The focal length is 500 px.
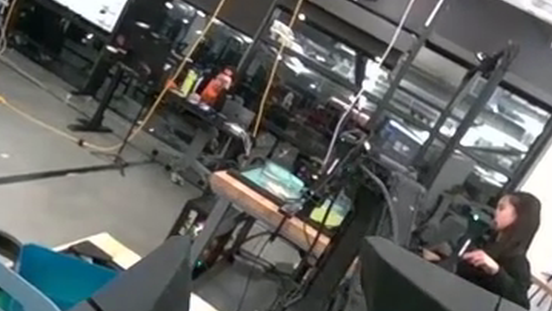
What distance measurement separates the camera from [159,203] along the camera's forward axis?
3.772m

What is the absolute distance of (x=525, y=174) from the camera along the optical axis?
4961mm

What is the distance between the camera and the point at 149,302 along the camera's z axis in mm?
71

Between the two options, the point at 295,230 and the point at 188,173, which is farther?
the point at 188,173

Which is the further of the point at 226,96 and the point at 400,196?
the point at 226,96

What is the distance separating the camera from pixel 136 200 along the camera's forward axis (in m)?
3.577

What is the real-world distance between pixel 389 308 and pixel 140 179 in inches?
163.72

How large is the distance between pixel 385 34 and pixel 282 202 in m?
3.073

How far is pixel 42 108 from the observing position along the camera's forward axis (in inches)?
168.21

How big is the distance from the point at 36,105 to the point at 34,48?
1247 millimetres

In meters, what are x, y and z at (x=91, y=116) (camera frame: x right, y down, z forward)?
(-1.835, -0.390, 4.805)

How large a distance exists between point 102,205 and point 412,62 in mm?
3072

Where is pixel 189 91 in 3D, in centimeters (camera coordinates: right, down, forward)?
(-70.2, -51.3, 399.0)

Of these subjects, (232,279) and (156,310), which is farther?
(232,279)

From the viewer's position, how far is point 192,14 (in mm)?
4846

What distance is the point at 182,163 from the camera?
444.4 cm

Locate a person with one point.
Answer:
(498, 240)

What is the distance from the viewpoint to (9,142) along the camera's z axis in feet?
10.667
